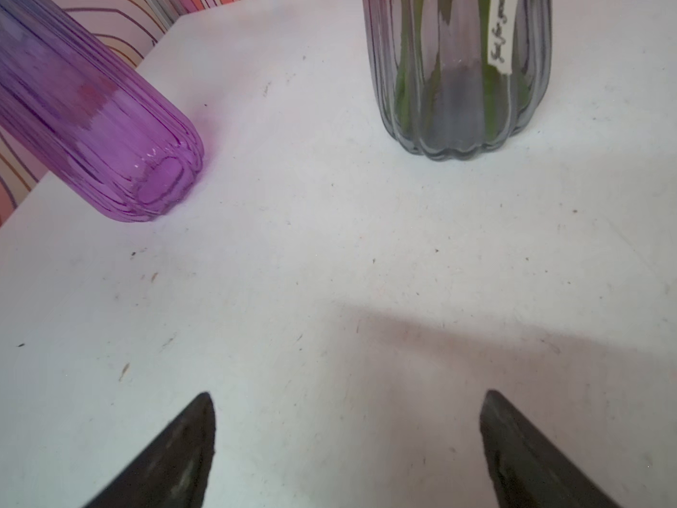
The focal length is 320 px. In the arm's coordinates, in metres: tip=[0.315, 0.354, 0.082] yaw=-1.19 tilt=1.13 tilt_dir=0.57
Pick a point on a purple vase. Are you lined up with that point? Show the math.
Purple vase: at (46, 79)
Going straight down, the gripper lands at: (391, 431)
Error right in the image ≈ -0.171 m
Error up in the image ≈ 0.173 m
Image right, in the arm's axes = (cos(yaw), sin(yaw)) = (cos(-1.19), sin(-1.19)) = (0.372, -0.928)
Image up, in the arm's axes = (-sin(yaw), cos(yaw)) = (0.928, 0.372)
Move = error right × image right + error up × image up = -0.171 × (0.372, -0.928) + 0.173 × (0.928, 0.372) = (0.097, 0.223) m
Goal = tip + move = (0.315, 0.354) + (0.097, 0.223) = (0.412, 0.577) m
Distance to move = √(0.097² + 0.223²) = 0.243 m
Lined up (within 0.02 m)? 0.243 ≥ 0.02, so no
